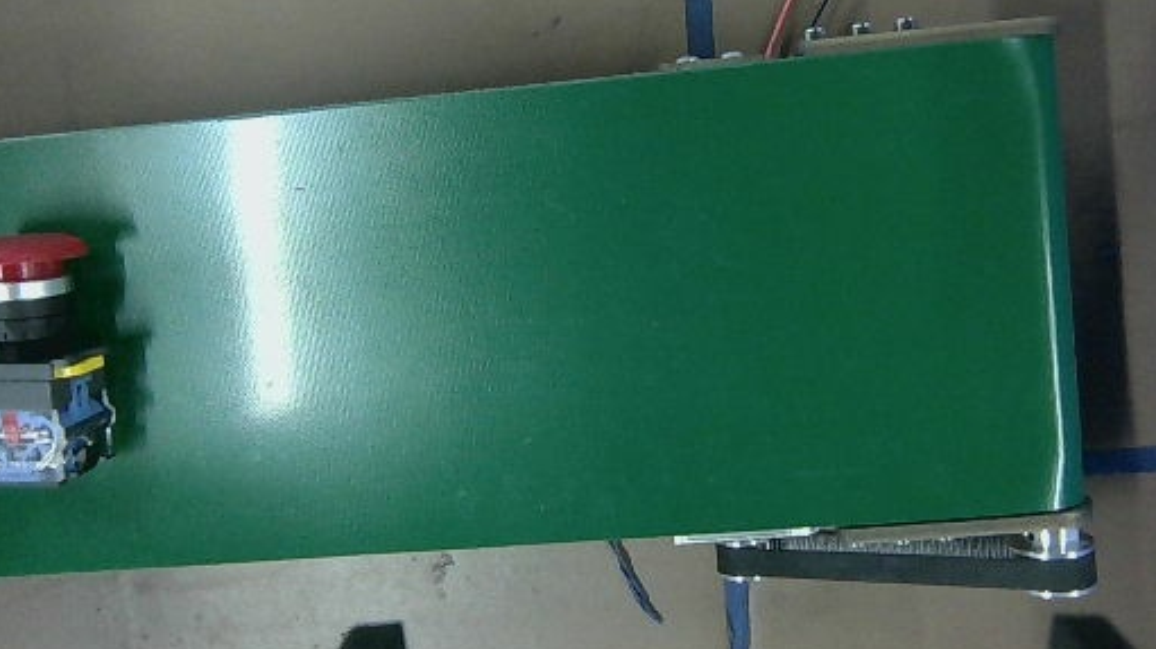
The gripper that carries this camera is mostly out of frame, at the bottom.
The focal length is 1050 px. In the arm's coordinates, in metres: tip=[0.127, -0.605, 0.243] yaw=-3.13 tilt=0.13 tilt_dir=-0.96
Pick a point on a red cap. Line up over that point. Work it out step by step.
Red cap: pixel (10, 258)
Where the gripper would land: (724, 439)
Gap right in the image ≈ -0.225 m
Gap up in the image ≈ 0.064 m
Image right, in the arm's axes = (cos(yaw), sin(yaw)) = (cos(-3.13), sin(-3.13)) = (-1.000, -0.012)
Image up, in the arm's axes = (-sin(yaw), cos(yaw)) = (0.012, -1.000)
Move = gap right × image right + gap up × image up = -0.225 × (-1.000, -0.012) + 0.064 × (0.012, -1.000) = (0.226, -0.061) m
Goal = tip + move = (0.127, -0.605) + (0.226, -0.061) = (0.353, -0.666) m
Length of the move = √(0.226² + (-0.061)²) = 0.234 m
Lined up before moving (within 0.02 m)? 0.234 ≥ 0.02, so no
